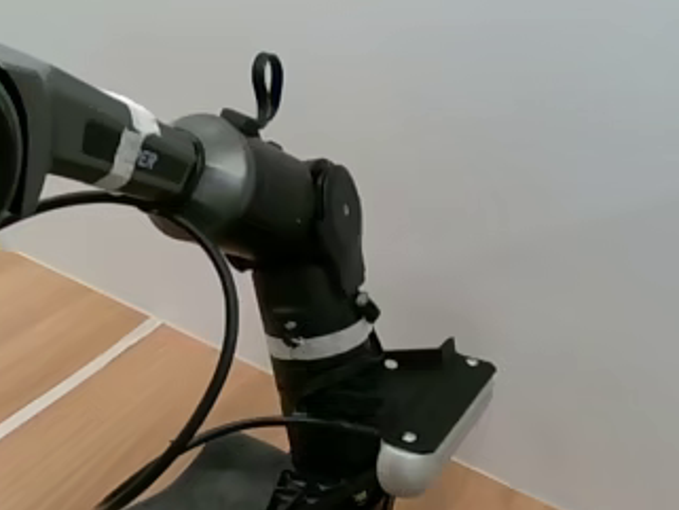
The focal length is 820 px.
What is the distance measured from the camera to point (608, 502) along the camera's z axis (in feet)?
1.885

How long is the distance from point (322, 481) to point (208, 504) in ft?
0.454

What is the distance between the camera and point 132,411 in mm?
617

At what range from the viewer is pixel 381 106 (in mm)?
541

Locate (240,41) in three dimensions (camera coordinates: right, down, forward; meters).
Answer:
(-0.068, -0.145, 0.573)

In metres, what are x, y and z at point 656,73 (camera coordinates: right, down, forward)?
(0.171, -0.097, 0.455)

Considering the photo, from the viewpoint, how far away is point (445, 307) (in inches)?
22.78

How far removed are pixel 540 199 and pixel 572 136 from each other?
0.045 m

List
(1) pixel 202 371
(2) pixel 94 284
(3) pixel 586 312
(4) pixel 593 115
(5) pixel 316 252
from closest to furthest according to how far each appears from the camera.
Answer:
1. (5) pixel 316 252
2. (4) pixel 593 115
3. (3) pixel 586 312
4. (1) pixel 202 371
5. (2) pixel 94 284

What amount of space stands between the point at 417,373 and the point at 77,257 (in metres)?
0.408

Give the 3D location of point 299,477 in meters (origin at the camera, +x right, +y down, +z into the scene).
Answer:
(-0.023, 0.125, 0.453)

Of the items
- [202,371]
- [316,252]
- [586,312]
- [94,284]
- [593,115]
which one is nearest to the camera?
[316,252]

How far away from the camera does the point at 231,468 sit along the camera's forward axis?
577 mm

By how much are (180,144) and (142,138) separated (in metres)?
0.028

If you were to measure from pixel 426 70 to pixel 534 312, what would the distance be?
17.1cm

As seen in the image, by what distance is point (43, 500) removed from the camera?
20.85 inches

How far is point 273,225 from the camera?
1.305 ft

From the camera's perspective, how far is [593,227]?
1.656 feet

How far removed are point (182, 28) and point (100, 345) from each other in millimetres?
269

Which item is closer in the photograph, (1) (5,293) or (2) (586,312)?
(2) (586,312)

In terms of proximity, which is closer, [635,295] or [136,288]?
[635,295]

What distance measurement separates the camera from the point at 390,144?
0.550 m

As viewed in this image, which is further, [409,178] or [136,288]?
[136,288]
